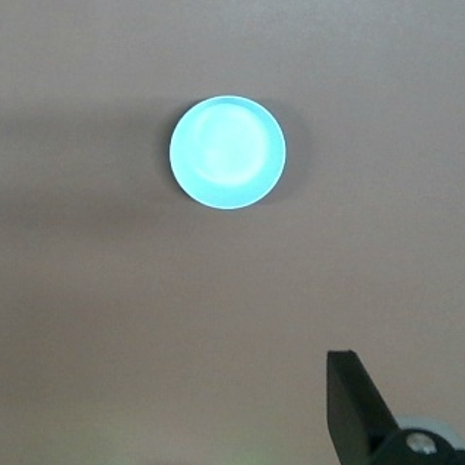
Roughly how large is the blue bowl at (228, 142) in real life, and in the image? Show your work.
Physical span ≈ 12.3 cm
Edges: (170, 152), (285, 152)
Apparent span = 285 − 170 = 115 px
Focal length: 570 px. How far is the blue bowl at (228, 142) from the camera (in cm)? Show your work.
Depth = focal length × physical span / apparent span = 570 × 12.3 / 115 = 61.0 cm
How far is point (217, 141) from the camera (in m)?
0.615
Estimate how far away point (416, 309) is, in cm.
66.0
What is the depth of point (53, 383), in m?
0.696
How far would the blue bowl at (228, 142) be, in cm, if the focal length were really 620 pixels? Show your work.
Depth = focal length × physical span / apparent span = 620 × 12.3 / 115 = 66.3 cm
